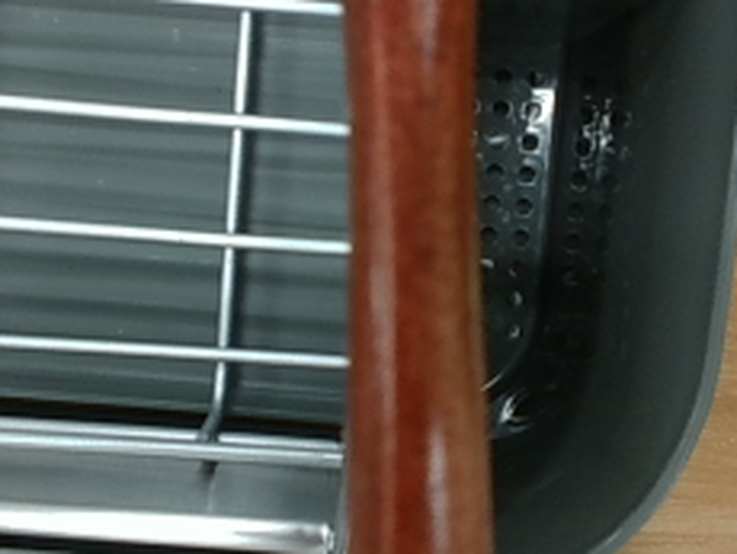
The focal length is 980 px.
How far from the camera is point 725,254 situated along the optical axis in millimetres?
148

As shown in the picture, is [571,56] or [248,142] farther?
[248,142]

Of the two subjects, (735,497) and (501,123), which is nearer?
(501,123)

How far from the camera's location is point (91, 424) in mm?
246

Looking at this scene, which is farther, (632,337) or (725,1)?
(632,337)

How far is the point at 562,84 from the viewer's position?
0.803 feet

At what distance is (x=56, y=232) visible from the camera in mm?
250

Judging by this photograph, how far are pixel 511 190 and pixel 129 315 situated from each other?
109mm

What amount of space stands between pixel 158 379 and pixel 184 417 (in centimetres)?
1.4

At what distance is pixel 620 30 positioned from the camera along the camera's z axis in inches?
7.83

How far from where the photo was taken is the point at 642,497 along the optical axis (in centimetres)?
15.3

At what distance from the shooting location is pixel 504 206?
25.0 cm

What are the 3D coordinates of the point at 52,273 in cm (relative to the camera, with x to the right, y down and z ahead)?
(-8.7, -0.1, 26.7)

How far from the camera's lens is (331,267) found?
0.872ft

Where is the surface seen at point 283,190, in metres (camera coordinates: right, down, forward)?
(-0.023, -0.023, 0.264)

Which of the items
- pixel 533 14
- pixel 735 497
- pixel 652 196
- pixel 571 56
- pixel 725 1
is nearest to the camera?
pixel 725 1

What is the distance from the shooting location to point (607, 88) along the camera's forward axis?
0.21 metres

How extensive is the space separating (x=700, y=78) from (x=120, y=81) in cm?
16.0

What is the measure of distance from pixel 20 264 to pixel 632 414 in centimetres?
17.2

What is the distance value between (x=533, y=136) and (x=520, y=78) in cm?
1.5

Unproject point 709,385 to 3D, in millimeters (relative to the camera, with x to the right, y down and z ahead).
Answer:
(51, 16, 150)

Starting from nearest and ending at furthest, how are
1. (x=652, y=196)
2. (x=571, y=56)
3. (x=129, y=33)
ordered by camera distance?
(x=652, y=196)
(x=571, y=56)
(x=129, y=33)

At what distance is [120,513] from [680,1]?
136mm
